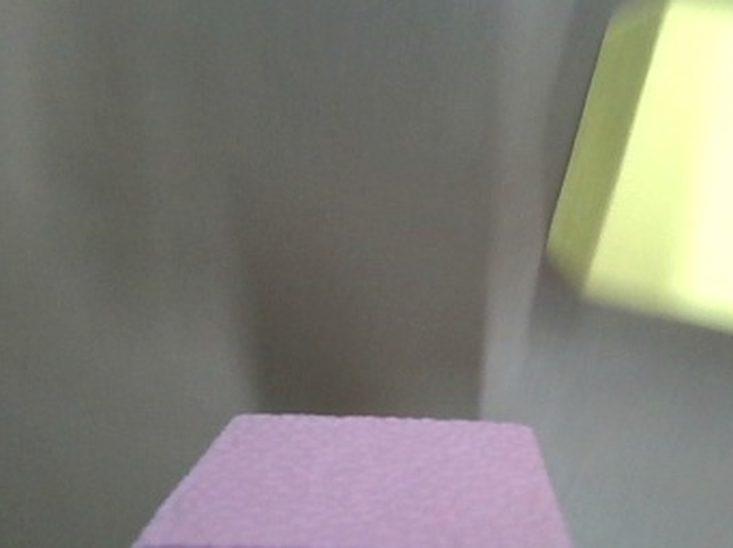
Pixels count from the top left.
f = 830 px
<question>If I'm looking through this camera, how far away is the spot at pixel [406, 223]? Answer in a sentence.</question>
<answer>Measured from the camera, the spot at pixel [406, 223] is 22.4 centimetres away.</answer>
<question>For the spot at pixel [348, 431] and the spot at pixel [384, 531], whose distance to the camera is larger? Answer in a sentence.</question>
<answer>Of the spot at pixel [348, 431] and the spot at pixel [384, 531], the one with the larger depth is the spot at pixel [348, 431].</answer>
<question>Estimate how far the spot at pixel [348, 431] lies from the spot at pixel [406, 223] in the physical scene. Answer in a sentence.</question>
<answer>The actual distance between the spot at pixel [406, 223] and the spot at pixel [348, 431] is close to 8.4 centimetres.</answer>
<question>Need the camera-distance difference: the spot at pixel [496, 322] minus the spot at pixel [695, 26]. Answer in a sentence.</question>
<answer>The front-to-back separation from the spot at pixel [695, 26] back to the spot at pixel [496, 322] is 7.2 centimetres.</answer>
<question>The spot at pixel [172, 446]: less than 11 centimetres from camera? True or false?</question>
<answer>false</answer>
